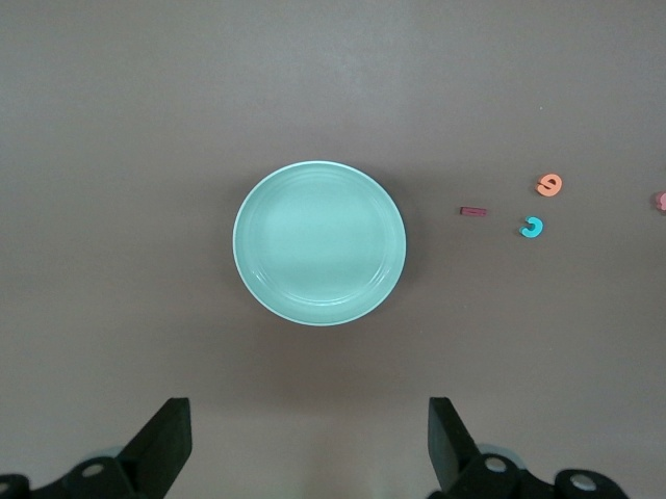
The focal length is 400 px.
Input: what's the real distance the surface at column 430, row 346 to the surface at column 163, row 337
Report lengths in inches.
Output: 13.7
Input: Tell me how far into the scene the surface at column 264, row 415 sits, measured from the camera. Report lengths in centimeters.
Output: 56.3
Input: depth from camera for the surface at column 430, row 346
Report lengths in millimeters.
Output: 526
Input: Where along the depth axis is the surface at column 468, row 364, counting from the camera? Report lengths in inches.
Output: 21.0
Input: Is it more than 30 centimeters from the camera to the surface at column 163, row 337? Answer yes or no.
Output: Yes.
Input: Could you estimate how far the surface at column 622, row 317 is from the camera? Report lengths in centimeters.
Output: 50.9
